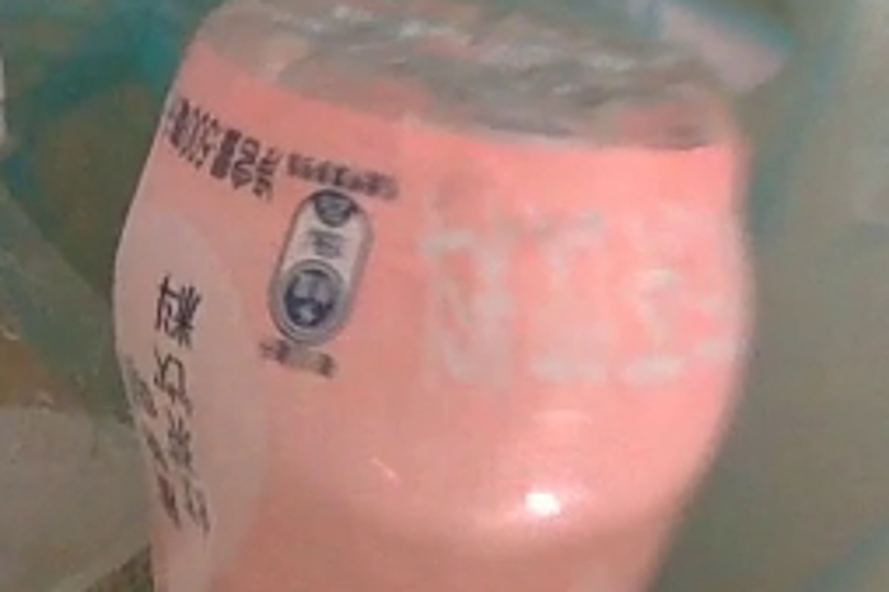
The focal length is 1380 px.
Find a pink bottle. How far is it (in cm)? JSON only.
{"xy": [435, 292], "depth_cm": 12.1}
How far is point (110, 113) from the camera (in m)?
0.244
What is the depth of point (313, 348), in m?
0.123
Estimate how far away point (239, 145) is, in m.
0.128
